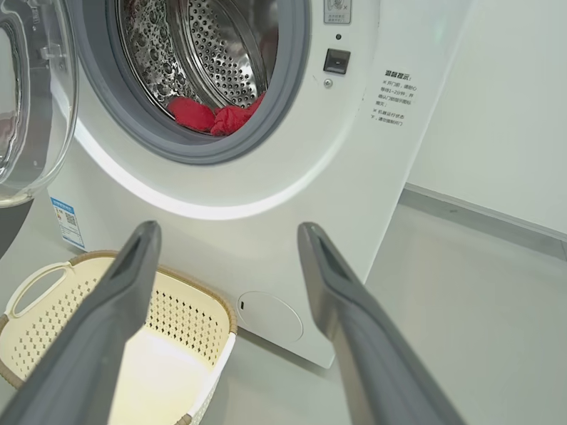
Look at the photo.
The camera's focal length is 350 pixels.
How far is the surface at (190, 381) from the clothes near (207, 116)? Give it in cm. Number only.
38.6
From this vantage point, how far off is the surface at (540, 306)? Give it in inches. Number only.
31.3
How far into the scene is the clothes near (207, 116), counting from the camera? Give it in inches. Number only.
19.4
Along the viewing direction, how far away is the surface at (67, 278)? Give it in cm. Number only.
46.5
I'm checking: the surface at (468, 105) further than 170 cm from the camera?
No.
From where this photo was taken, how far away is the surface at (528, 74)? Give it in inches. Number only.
29.6
